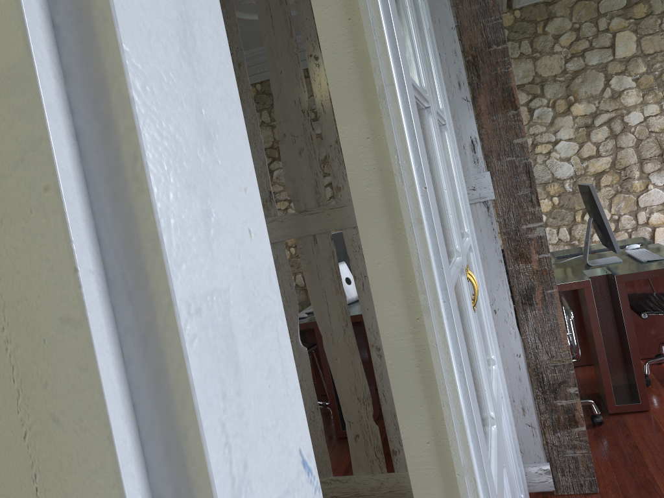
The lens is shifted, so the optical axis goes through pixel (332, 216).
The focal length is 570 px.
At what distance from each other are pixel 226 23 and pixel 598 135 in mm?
3550

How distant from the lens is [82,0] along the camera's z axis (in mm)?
203

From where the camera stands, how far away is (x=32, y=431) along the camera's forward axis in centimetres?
21

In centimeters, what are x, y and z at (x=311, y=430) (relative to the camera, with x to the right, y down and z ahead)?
(-10, 101, 271)

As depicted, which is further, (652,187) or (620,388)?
(652,187)

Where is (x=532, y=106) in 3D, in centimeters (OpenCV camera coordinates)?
(176, -97, 504)

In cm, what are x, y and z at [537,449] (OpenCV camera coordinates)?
(87, 99, 243)

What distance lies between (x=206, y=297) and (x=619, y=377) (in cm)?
364

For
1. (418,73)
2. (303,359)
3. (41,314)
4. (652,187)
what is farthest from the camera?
(652,187)

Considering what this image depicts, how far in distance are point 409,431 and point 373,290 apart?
25 centimetres

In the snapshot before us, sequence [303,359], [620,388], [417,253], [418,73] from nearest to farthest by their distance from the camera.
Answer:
1. [417,253]
2. [418,73]
3. [303,359]
4. [620,388]

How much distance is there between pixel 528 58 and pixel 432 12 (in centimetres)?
294

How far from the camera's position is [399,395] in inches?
39.6

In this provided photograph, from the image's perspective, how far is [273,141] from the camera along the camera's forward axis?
226 inches

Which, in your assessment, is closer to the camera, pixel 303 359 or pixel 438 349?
pixel 438 349

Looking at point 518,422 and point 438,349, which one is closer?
point 438,349

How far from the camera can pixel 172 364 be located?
20 centimetres

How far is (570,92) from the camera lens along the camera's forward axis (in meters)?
4.94

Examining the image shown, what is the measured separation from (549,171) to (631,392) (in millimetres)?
2324

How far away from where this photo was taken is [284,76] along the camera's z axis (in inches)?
104

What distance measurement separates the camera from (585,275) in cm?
318

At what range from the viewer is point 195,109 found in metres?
0.24

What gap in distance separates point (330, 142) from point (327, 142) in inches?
0.6
